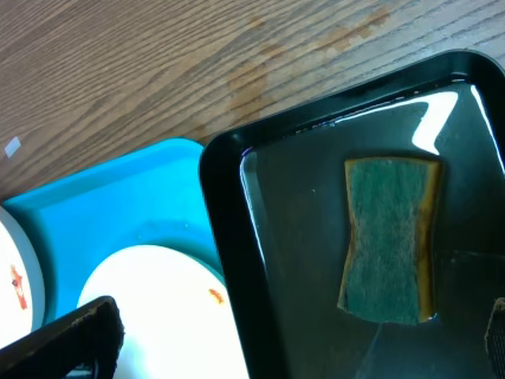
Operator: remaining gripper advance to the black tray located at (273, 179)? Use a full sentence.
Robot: The remaining forward travel before the fingers are even with the black tray located at (273, 179) is 17.6 centimetres.
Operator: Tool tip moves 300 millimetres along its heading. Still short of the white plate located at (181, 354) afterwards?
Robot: no
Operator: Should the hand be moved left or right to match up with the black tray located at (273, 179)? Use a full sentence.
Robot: With the gripper as reference, the black tray located at (273, 179) sits to the left.
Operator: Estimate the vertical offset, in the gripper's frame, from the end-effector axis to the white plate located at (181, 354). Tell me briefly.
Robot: Go 19.2 centimetres down.
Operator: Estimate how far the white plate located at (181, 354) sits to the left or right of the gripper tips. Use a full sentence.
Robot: The side offset from the fingertips to the white plate located at (181, 354) works out to 10.1 centimetres left.
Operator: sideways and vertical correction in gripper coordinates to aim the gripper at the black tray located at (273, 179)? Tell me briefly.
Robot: Go 2.2 centimetres left and 4.4 centimetres down.
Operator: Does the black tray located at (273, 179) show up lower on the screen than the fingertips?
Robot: No.
